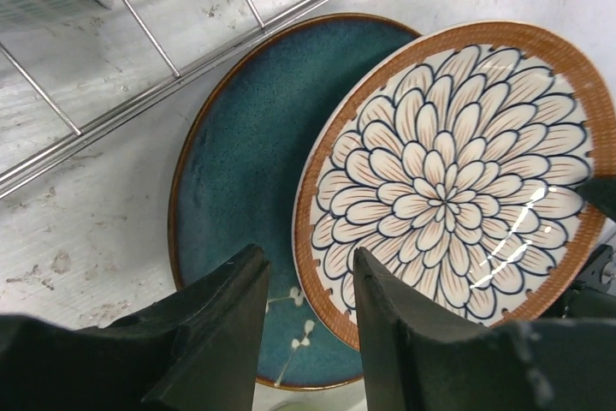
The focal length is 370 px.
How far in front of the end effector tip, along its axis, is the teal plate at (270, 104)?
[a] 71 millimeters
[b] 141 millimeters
a
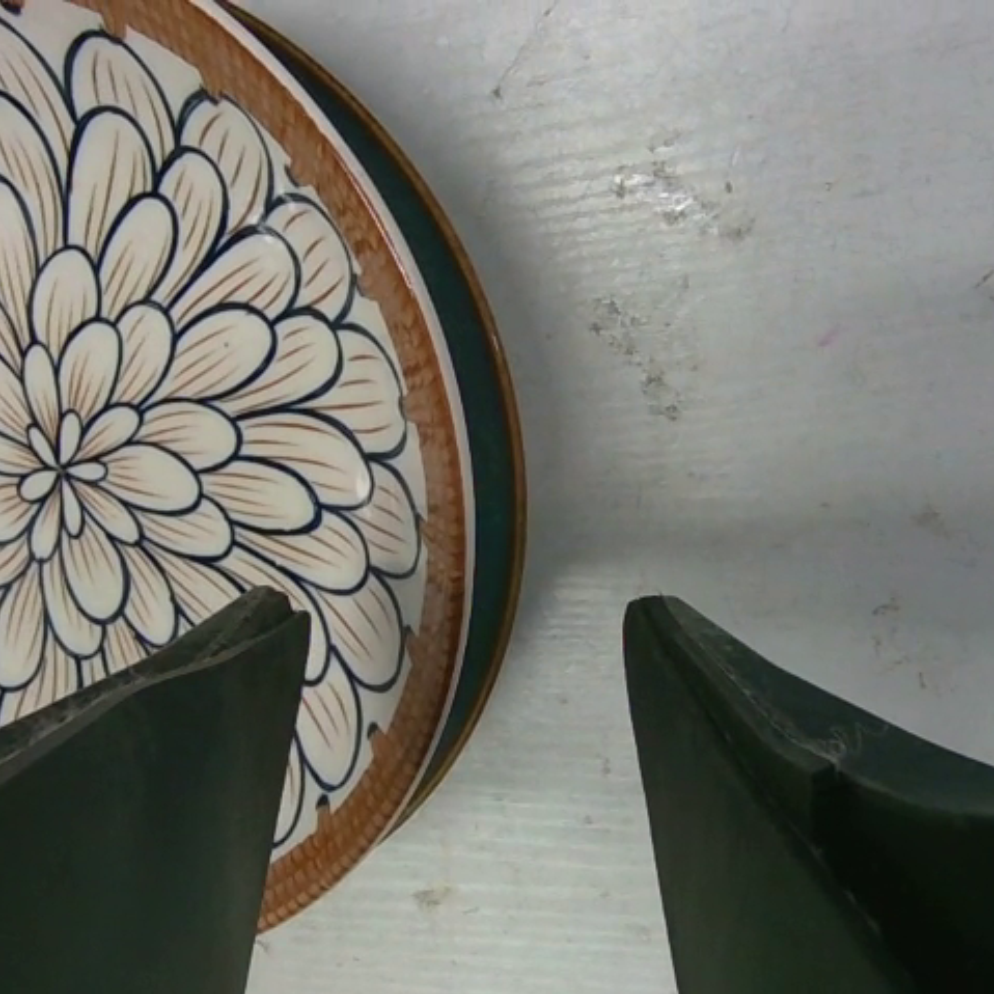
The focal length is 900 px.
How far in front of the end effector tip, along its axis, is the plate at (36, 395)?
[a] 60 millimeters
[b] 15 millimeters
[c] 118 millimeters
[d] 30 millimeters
a
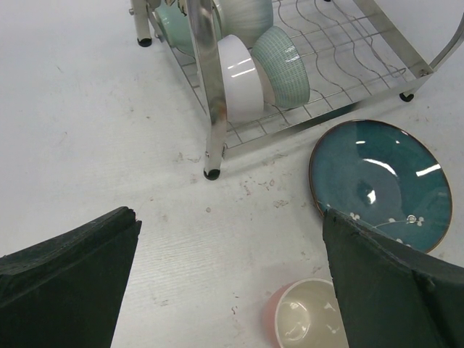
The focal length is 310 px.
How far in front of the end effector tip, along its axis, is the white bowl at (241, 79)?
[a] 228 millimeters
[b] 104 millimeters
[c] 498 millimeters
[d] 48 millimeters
a
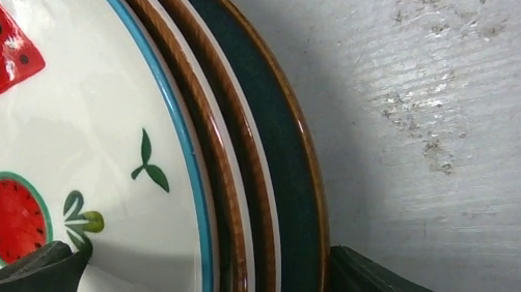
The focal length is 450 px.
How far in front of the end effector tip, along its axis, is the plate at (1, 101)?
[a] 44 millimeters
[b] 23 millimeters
a
